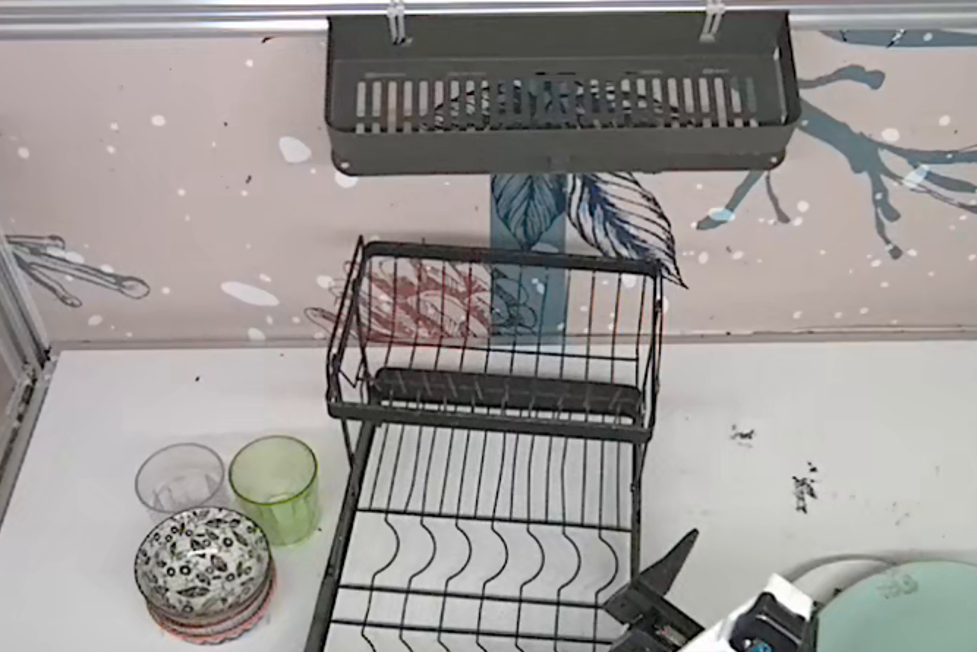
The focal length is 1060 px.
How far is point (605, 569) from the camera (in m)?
1.01
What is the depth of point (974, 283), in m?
1.22
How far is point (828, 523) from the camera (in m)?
1.09
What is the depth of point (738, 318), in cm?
125.0
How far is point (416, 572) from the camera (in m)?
1.01
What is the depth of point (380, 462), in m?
1.09
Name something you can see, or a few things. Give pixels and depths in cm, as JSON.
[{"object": "green glass tumbler", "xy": [271, 473], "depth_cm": 102.3}, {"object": "clear glass tumbler", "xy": [195, 476], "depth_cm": 105.7}, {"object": "pink floral bowl", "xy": [214, 561], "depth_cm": 99.1}, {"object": "blue zigzag patterned bowl", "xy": [239, 635], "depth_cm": 95.0}]
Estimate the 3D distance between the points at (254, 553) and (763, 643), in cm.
53.6
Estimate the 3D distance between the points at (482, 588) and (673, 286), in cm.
45.1
